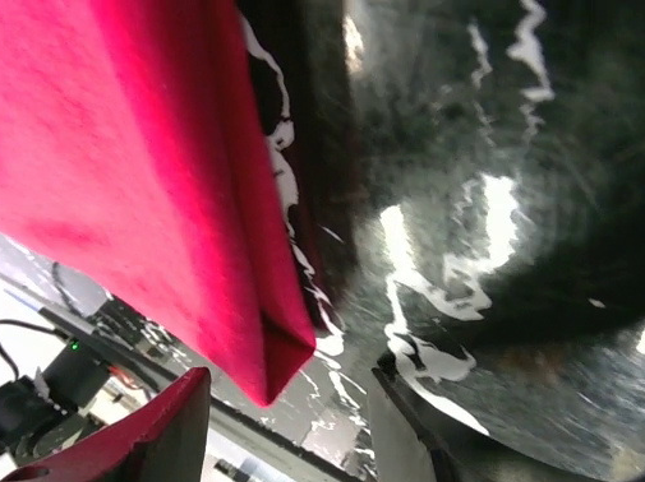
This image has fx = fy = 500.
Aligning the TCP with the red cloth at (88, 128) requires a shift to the left.
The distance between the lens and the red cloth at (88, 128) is 100 millimetres.
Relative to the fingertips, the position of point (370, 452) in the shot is lower.
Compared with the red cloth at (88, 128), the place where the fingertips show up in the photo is lower.
